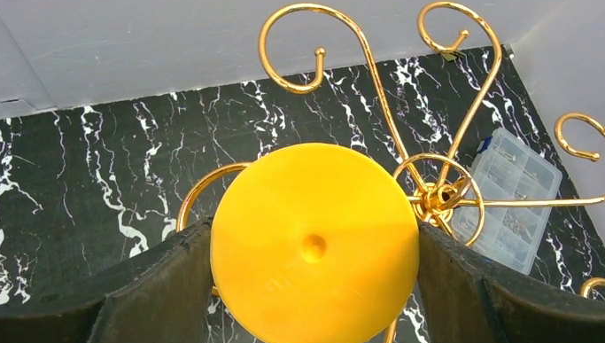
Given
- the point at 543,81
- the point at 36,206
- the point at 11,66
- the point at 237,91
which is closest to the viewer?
the point at 11,66

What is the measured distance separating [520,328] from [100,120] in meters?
0.527

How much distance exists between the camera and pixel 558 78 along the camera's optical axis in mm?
680

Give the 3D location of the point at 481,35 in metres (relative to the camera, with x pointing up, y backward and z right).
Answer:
(0.247, -0.686, 0.327)

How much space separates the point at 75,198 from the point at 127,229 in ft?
0.231

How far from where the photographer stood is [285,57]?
55.2 centimetres

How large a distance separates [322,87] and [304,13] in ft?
0.445

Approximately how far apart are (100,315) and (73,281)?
1.405 feet

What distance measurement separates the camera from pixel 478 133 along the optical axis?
642 mm

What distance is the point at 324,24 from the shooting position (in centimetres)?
51.4

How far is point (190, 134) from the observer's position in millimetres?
519

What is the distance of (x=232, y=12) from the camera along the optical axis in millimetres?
437

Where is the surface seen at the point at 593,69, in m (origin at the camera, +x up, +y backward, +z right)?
(0.173, -0.622, 0.492)

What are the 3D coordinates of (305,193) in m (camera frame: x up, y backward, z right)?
(-0.008, -0.135, 0.001)

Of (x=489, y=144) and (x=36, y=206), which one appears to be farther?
(x=489, y=144)

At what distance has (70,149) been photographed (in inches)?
18.71

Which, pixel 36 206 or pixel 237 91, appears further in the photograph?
pixel 237 91

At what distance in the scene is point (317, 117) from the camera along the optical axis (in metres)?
0.575

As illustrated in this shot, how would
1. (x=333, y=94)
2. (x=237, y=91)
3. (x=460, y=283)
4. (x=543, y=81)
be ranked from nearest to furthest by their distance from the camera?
(x=460, y=283) < (x=237, y=91) < (x=333, y=94) < (x=543, y=81)

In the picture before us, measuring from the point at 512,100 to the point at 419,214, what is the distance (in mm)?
602

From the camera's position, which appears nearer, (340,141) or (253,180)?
(253,180)

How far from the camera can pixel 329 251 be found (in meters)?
0.132

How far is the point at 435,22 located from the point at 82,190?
0.552 metres
